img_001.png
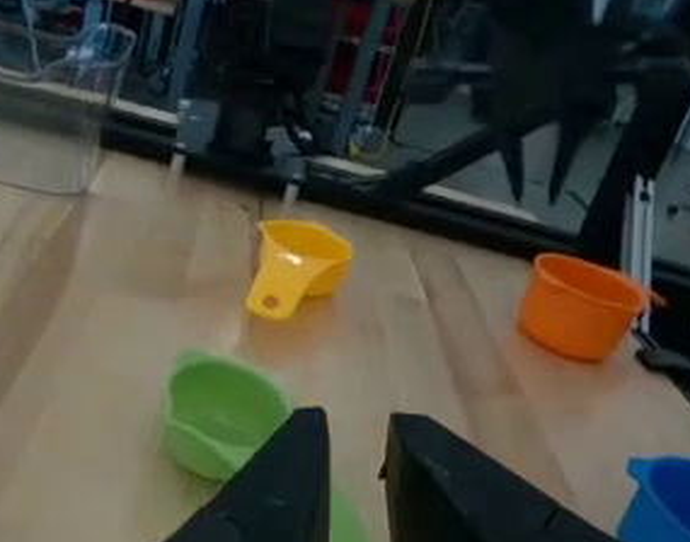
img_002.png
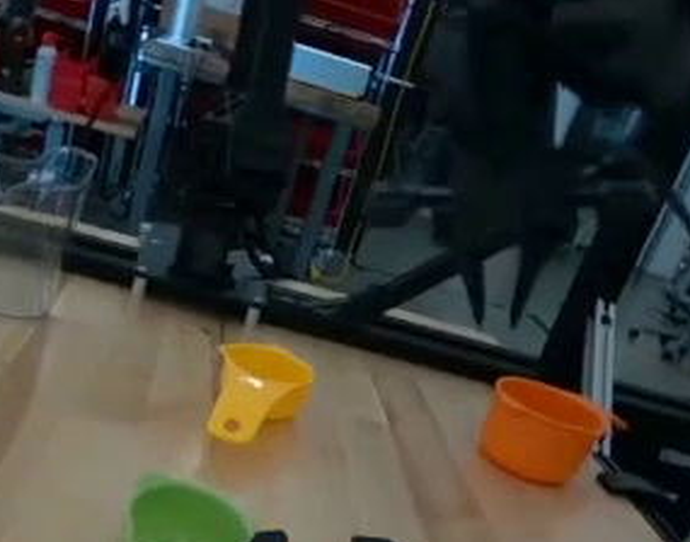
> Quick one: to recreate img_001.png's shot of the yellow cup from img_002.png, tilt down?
yes
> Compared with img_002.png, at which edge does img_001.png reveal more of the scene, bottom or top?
bottom
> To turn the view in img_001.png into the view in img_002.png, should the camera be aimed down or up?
up
